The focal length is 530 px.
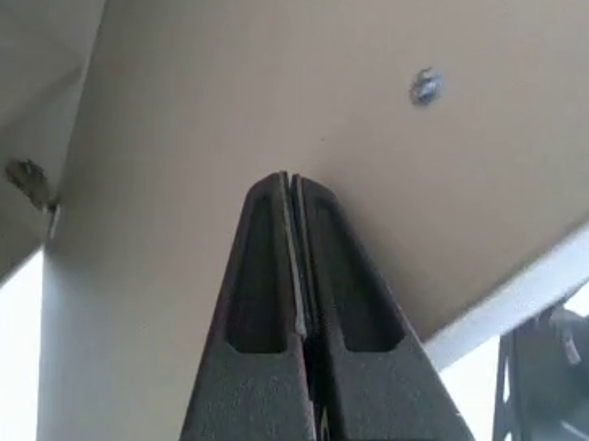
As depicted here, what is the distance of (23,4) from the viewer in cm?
44.5

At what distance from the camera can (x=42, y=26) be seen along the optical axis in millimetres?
456

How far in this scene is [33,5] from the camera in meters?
0.45

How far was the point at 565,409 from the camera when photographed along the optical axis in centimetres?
41.6

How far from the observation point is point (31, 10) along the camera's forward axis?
0.45 metres
